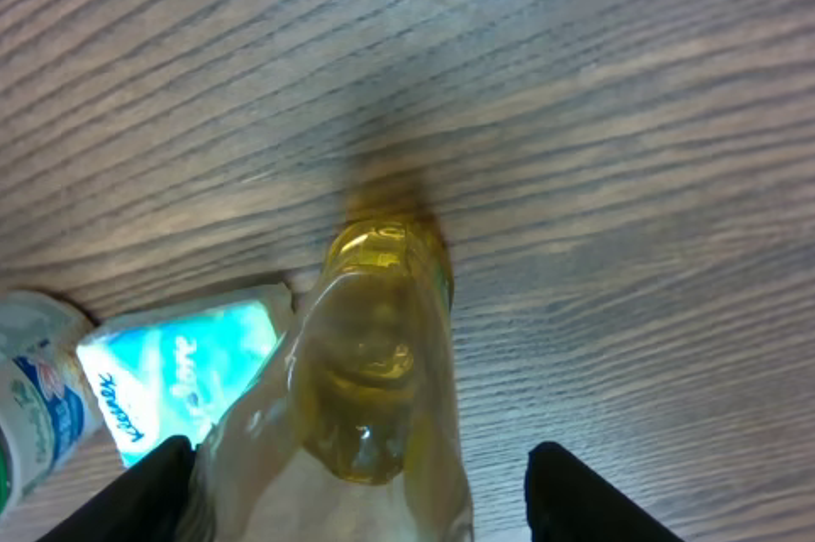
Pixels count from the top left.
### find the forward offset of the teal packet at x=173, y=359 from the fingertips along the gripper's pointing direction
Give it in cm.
8.1 cm

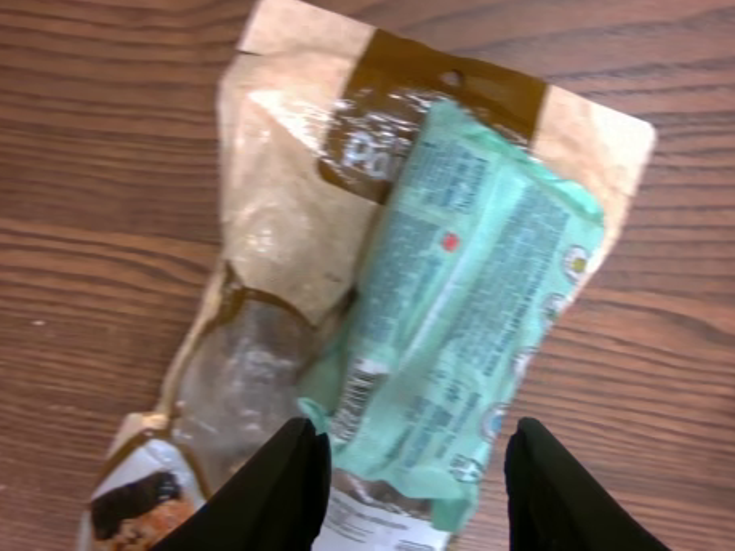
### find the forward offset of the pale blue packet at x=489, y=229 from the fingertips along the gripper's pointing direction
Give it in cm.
7.3 cm

